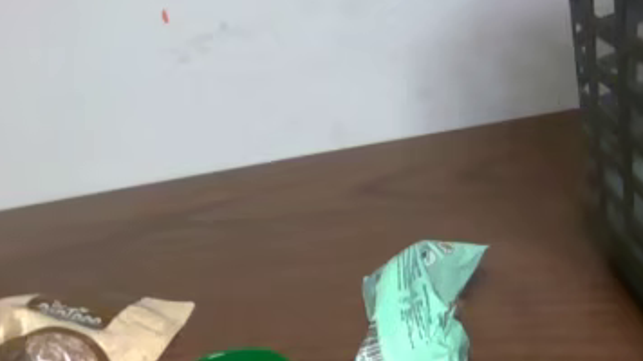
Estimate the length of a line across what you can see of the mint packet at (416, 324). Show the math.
Real span ≈ 5.0 cm
Endpoints: (367, 316), (465, 333)
Apparent span = √((465 − 367)² + (333 − 316)²) = 99 px
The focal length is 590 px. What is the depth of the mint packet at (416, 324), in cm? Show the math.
Distance = focal length × real span / apparent span = 590 × 5.0 / 99 = 29.8 cm
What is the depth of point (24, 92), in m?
0.627
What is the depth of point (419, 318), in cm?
29.8
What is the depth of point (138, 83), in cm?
60.8
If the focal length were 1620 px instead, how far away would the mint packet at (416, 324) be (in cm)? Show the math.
Distance = focal length × real span / apparent span = 1620 × 5.0 / 99 = 81.8 cm
